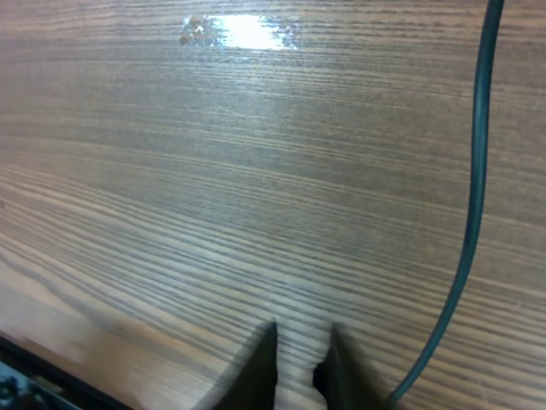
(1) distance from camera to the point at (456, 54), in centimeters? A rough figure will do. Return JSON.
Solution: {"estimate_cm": 17}
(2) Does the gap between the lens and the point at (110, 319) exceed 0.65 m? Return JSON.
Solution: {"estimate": false}
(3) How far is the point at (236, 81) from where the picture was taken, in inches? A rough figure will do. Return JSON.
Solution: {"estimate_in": 9}
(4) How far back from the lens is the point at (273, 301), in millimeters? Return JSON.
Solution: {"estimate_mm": 265}
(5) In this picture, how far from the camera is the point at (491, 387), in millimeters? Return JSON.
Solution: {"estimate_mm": 201}
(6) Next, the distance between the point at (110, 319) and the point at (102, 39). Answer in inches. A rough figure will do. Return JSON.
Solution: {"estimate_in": 10}
